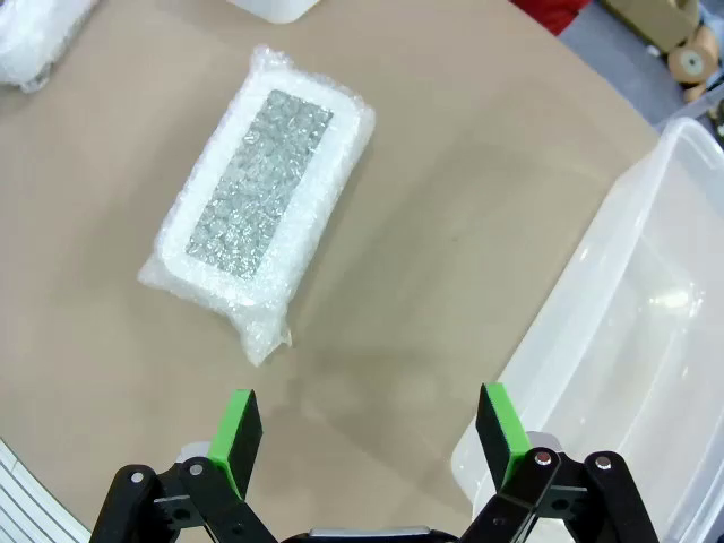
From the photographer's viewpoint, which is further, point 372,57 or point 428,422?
point 372,57

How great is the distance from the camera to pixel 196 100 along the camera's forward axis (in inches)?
10.64

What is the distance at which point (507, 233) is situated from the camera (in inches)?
11.52

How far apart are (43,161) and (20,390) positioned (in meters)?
0.177

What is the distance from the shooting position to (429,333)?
0.896ft

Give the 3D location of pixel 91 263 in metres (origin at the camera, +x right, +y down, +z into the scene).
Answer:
(-0.189, -0.013, 0.243)

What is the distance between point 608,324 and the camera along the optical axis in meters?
0.294

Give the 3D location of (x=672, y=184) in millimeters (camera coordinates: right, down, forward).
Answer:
(266, -83, 277)

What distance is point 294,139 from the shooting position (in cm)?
21.9

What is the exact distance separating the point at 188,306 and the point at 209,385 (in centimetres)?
5.3

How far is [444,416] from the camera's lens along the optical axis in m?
0.266

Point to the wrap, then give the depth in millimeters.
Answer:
(263, 196), 213 millimeters

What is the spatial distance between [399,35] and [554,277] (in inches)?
9.27

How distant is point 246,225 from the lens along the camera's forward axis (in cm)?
21.0

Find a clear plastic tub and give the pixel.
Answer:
(629, 327)

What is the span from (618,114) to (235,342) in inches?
15.85

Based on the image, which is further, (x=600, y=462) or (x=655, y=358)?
(x=655, y=358)

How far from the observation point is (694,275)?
0.315 meters
